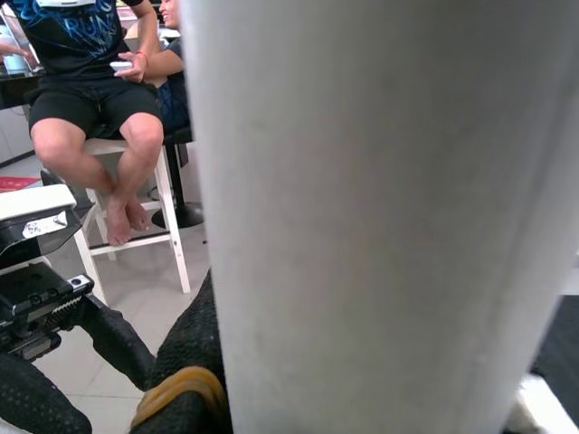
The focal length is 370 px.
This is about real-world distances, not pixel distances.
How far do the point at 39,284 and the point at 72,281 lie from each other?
17mm

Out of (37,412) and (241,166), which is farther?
(37,412)

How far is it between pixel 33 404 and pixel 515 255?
204 millimetres

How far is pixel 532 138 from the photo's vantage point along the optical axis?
1.77 inches

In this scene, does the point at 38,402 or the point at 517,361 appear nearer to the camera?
the point at 517,361

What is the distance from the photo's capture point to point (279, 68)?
0.05 m

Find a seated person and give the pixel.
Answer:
(90, 99)

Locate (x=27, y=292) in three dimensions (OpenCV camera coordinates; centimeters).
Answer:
(-14.8, 4.4, 20.6)

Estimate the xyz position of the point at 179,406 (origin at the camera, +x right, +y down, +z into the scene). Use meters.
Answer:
(-0.018, 0.032, 0.060)

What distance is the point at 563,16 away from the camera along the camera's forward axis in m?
0.04

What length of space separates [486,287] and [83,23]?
1.22 m

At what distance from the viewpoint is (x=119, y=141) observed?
3.377ft

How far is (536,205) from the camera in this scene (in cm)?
4.8

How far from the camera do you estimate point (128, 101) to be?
40.01 inches

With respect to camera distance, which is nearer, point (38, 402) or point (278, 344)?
point (278, 344)

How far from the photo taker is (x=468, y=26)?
41 mm

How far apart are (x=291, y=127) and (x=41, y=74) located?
1237mm

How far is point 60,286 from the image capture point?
0.704 ft
